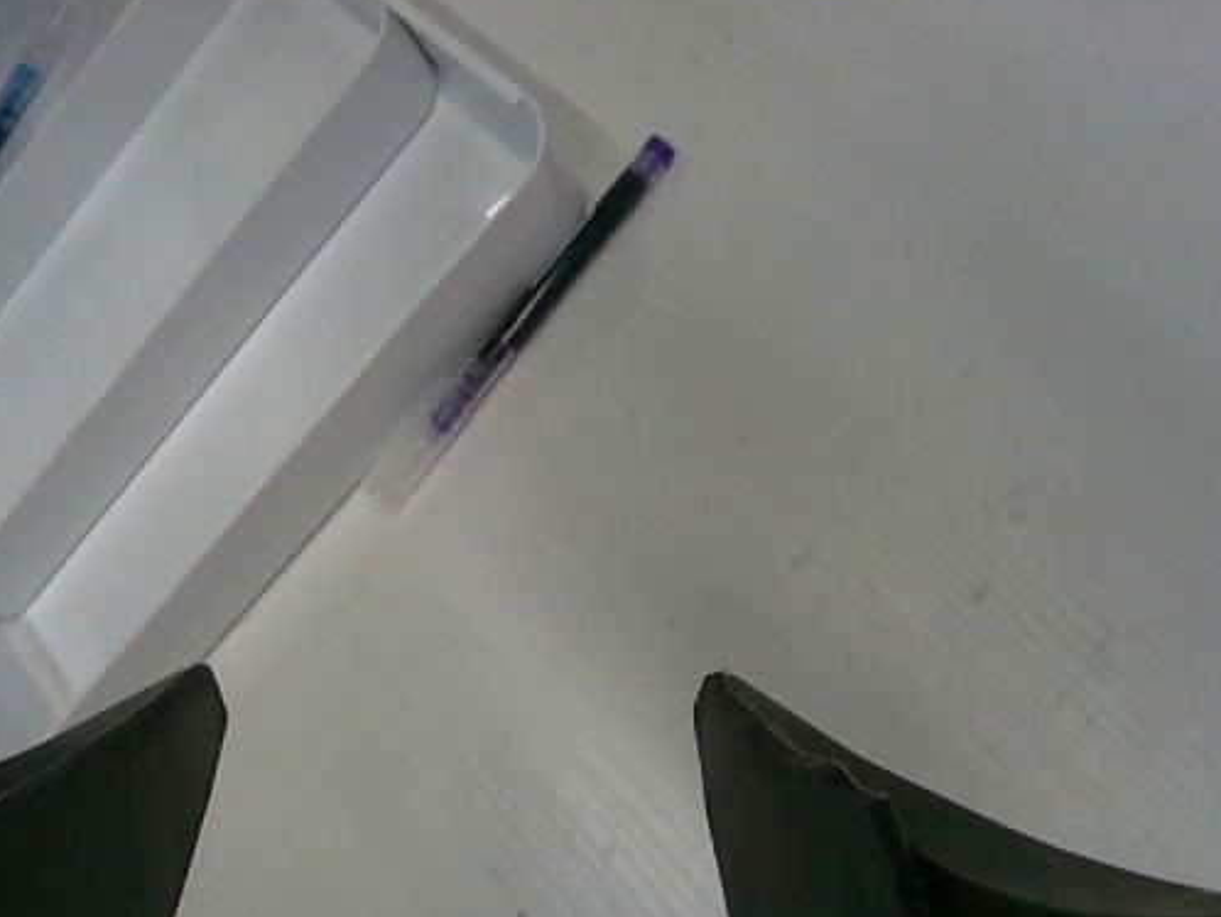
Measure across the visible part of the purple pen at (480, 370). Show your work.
Physical span ≈ 14.1 cm
Edge pixels: (380, 498), (663, 141)
Span in pixels = √((663 − 380)² + (498 − 141)²) = 456 px
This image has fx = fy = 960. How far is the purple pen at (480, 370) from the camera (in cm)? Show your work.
Distance from the camera = focal length × physical span ÷ span in pixels = 960 × 14.1 ÷ 456 = 29.7 cm
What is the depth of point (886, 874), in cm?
7.9
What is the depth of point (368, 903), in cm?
30.8
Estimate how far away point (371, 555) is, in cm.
31.9
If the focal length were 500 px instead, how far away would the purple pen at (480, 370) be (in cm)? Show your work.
Distance from the camera = focal length × physical span ÷ span in pixels = 500 × 14.1 ÷ 456 = 15.5 cm
